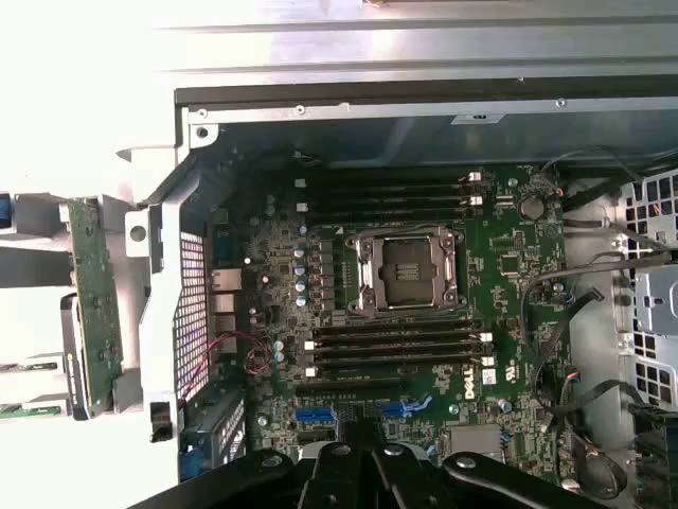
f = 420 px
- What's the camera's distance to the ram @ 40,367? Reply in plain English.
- I'd say 34.2cm.
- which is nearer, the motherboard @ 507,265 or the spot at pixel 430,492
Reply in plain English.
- Closer: the spot at pixel 430,492
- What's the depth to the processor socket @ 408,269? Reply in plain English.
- Somewhere near 36.0cm.
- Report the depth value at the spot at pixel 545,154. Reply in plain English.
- Depth: 34.9cm.
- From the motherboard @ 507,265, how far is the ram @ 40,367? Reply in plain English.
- Looks like 40.6cm.
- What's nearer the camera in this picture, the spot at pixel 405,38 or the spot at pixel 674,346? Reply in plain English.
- the spot at pixel 674,346
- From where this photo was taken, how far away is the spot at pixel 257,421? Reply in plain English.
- 35.6cm, roughly.
